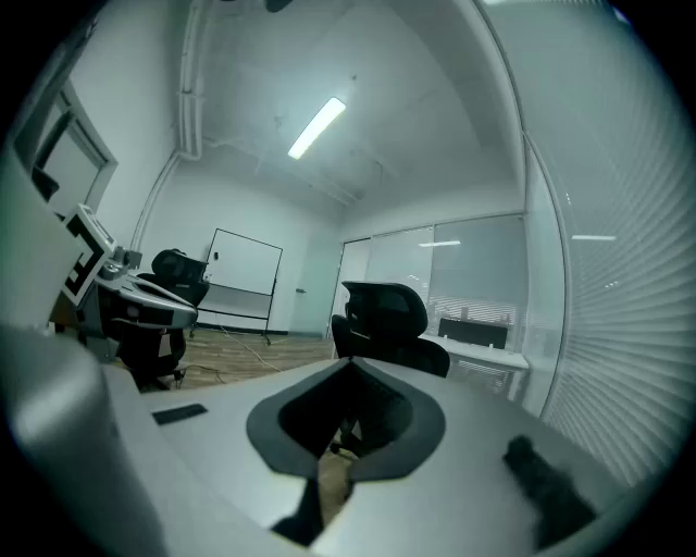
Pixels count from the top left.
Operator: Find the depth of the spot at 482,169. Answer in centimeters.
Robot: Roughly 190 centimeters
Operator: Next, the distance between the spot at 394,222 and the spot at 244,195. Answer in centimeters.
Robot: Roughly 296 centimeters
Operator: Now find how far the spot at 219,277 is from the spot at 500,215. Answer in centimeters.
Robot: Roughly 434 centimeters
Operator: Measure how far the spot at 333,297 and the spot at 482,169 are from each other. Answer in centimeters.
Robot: Roughly 392 centimeters
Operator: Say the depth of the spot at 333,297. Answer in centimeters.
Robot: Roughly 398 centimeters
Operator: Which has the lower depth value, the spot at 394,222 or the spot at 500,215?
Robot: The spot at 500,215
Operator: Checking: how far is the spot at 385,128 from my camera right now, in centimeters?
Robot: Roughly 217 centimeters
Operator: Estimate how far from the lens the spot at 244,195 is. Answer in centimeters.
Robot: Roughly 265 centimeters
